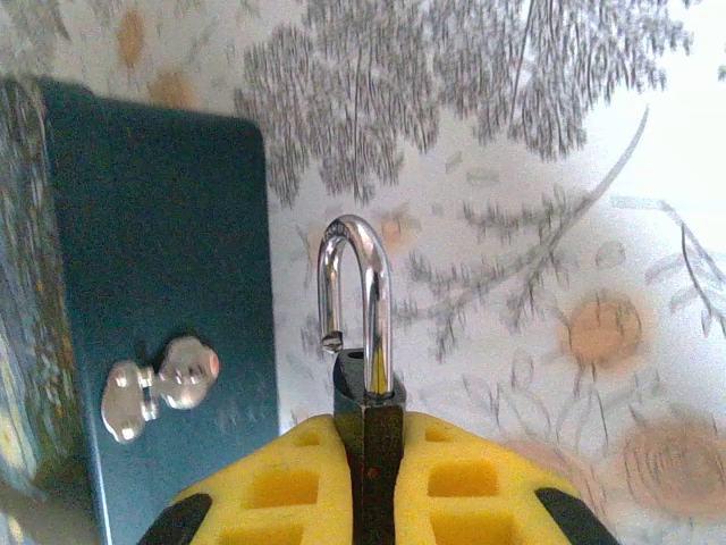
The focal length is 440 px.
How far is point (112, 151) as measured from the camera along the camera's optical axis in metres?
0.116

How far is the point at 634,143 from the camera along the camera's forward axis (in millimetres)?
105

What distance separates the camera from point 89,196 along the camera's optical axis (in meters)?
0.112

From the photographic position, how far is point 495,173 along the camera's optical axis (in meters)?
0.123

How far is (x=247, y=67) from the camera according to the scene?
0.163 m

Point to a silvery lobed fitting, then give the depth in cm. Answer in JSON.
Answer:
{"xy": [160, 385], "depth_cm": 13.5}

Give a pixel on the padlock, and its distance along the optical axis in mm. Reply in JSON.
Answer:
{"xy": [369, 387], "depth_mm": 81}

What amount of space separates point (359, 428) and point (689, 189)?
9.2cm

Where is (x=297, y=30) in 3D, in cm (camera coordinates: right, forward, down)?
(-2.3, 14.9, -8.2)

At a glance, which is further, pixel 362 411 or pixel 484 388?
pixel 484 388

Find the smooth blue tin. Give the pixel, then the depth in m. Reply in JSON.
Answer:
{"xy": [171, 227], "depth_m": 0.134}

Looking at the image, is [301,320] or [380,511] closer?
[380,511]

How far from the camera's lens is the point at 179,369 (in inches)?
5.47

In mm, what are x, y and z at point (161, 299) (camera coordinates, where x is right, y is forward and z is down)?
(-62, 134, 8)

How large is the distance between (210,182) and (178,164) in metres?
0.013

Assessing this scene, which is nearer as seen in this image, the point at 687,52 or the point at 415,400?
the point at 687,52

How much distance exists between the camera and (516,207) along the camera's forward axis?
12.2cm

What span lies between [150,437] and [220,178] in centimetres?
8.5

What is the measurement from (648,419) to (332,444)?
0.285 ft

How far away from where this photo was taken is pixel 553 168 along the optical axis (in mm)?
115
